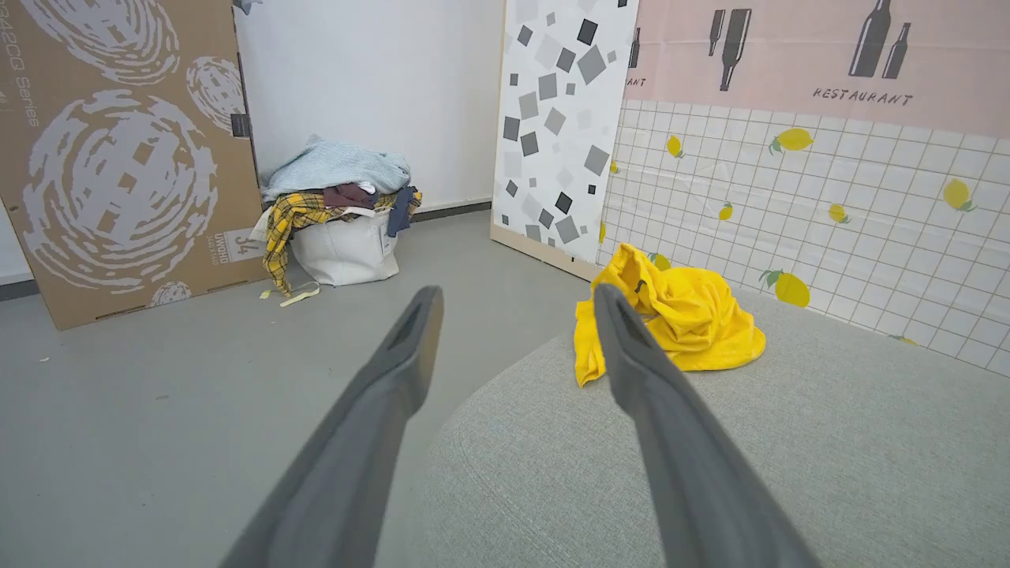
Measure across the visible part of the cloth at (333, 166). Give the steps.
Actual size ≈ 39.4 cm
Endpoints: (277, 170), (405, 161)
Apparent size = sqrt((405 - 277)^2 + (170 - 161)^2) = 128 px
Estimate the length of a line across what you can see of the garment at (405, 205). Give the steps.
Actual size ≈ 15.5 cm
Endpoints: (399, 230), (411, 186)
Apparent size = sqrt((411 - 399)^2 + (230 - 186)^2) = 46 px
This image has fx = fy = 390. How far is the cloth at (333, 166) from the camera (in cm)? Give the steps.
Distance = focal length * actual size / apparent size = 390 * 39.4 / 128 = 120.0 cm
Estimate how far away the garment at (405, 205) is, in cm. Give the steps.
Distance = focal length * actual size / apparent size = 390 * 15.5 / 46 = 131.4 cm
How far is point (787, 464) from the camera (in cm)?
27.8
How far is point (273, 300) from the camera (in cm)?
116.7
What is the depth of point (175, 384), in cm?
82.2
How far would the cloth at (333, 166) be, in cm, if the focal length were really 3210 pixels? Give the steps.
Distance = focal length * actual size / apparent size = 3210 * 39.4 / 128 = 988.1 cm
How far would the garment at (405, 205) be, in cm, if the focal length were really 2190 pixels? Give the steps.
Distance = focal length * actual size / apparent size = 2190 * 15.5 / 46 = 737.9 cm
